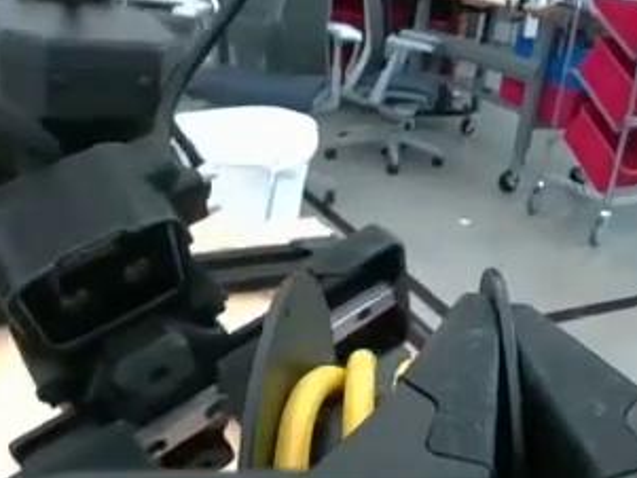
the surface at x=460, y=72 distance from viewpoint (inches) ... 159.9
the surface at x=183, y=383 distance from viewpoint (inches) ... 8.9
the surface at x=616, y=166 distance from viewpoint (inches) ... 114.4
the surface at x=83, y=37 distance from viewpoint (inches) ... 9.1
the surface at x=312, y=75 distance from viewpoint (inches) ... 122.4
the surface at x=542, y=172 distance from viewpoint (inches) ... 132.2
